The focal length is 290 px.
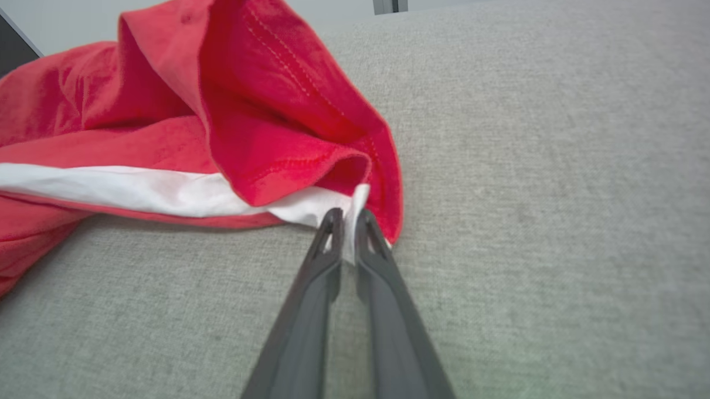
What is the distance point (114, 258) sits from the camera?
13.0 centimetres

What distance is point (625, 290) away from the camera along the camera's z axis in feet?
0.278

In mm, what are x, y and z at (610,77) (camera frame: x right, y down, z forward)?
(135, -65, 147)

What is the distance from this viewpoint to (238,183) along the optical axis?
0.370 ft

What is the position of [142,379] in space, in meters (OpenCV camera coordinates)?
(-0.074, 0.063, 0.096)

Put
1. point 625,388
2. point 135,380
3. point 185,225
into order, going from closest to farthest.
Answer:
point 625,388
point 135,380
point 185,225

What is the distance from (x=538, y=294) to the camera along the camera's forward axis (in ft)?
0.292

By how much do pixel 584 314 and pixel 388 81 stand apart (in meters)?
0.152

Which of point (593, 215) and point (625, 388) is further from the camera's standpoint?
point (593, 215)

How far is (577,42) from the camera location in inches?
6.89

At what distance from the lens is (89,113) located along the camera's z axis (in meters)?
0.145

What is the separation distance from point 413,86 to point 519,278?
12.2cm

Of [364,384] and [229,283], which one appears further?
[229,283]

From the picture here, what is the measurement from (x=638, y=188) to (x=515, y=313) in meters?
0.071

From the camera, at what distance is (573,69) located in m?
0.156

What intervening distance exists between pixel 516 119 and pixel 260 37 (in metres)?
0.119

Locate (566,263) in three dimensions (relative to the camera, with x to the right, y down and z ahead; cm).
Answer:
(6.9, 2.1, 9.3)

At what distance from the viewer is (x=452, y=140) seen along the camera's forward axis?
136mm

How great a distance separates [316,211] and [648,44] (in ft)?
0.724

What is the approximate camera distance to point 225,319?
4.03 inches

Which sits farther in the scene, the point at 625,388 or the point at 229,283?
the point at 229,283

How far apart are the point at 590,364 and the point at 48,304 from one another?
21.1 cm

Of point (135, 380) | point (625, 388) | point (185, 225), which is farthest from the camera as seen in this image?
point (185, 225)
